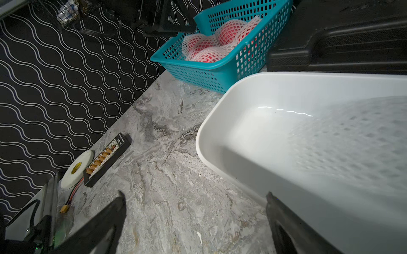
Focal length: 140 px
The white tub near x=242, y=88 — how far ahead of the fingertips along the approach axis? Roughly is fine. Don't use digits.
one hundred eighty millimetres
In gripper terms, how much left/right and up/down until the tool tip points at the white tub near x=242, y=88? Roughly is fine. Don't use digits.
seventy-four millimetres right / thirty-one millimetres up
